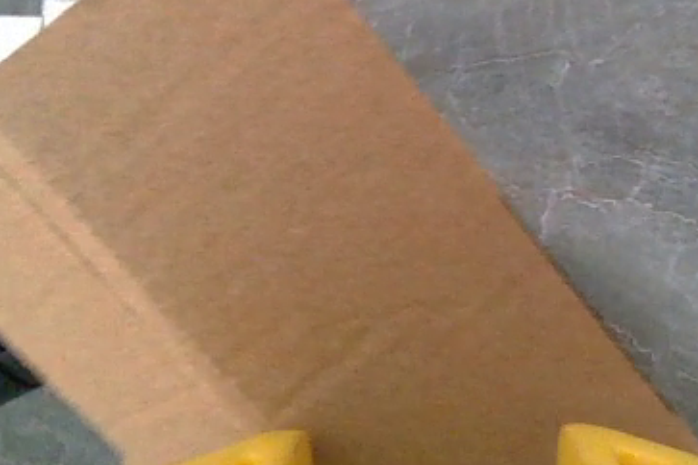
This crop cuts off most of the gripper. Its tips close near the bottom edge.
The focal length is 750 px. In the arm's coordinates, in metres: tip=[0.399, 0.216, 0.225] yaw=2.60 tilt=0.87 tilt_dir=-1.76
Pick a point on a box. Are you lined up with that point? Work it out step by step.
Box: pixel (247, 204)
Where the gripper would land if lowered vertically: (460, 459)
Error right in the picture ≈ -0.020 m
Error up in the picture ≈ 0.031 m
Picture right, in the arm's axes = (cos(yaw), sin(yaw)) = (cos(2.60), sin(2.60)) = (-0.857, 0.516)
Picture up, in the arm's axes = (-sin(yaw), cos(yaw)) = (-0.516, -0.857)
Move = error right * picture right + error up * picture up = -0.020 * (-0.857, 0.516) + 0.031 * (-0.516, -0.857) = (0.001, -0.037) m
Goal = tip + move = (0.399, 0.216) + (0.001, -0.037) = (0.400, 0.179) m
Length of the move = sqrt(0.001^2 + (-0.037)^2) = 0.037 m
Lined up (within 0.02 m)? 0.037 >= 0.02, so no
